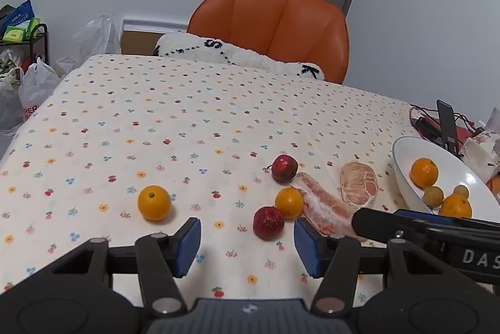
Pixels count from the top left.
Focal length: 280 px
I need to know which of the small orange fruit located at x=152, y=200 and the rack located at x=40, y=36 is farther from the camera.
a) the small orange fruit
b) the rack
b) the rack
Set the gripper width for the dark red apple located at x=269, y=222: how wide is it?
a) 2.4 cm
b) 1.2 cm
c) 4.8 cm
a) 2.4 cm
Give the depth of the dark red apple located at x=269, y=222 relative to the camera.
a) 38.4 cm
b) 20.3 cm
b) 20.3 cm
